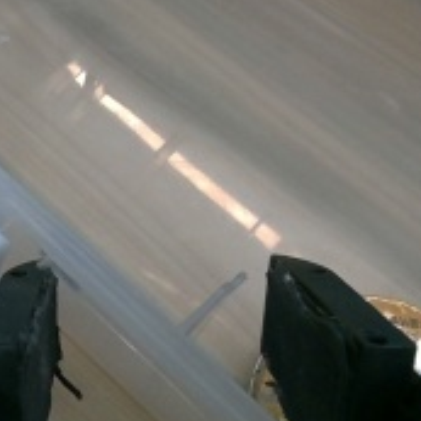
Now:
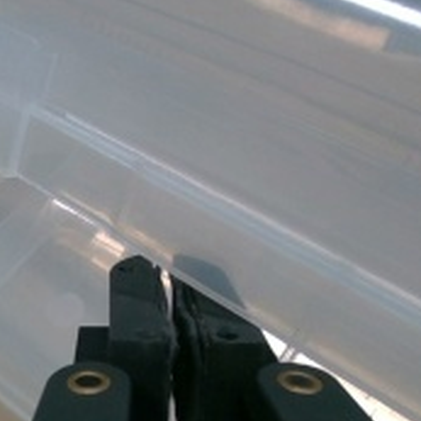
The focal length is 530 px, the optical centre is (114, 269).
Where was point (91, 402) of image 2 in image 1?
on the gripper
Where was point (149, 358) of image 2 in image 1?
on the gripper
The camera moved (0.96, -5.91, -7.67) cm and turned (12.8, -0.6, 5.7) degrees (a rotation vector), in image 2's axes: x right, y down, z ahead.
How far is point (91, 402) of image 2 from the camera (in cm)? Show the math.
In image 1: it moves with the camera, so can't triangulate
Depth ≈ 7.5 cm
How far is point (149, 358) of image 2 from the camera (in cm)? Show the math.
In image 1: it moves with the camera, so can't triangulate
Depth ≈ 8.8 cm
